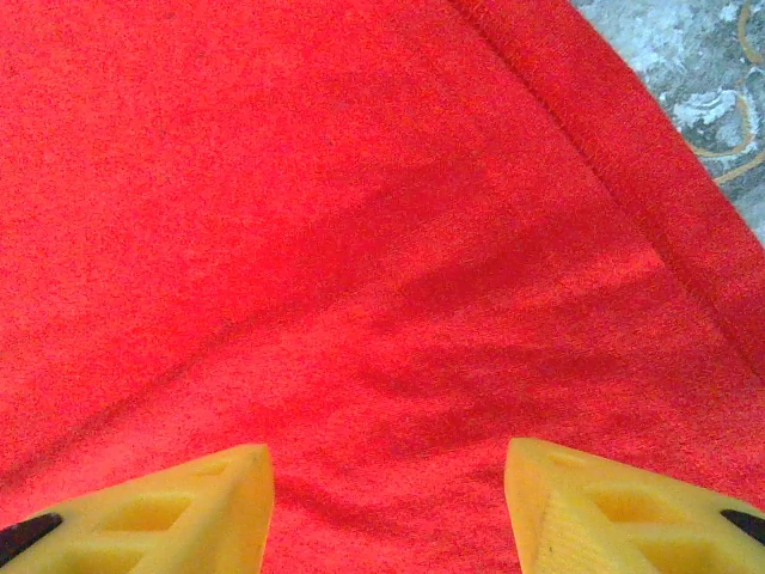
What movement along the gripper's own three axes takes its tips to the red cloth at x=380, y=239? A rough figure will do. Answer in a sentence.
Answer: Your fingertips get to the red cloth if you move the hand 2mm to the left, 29mm up and 51mm forward.
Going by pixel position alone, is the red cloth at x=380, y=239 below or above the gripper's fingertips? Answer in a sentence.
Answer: In the picture, the red cloth at x=380, y=239 is above the gripper's fingertips.
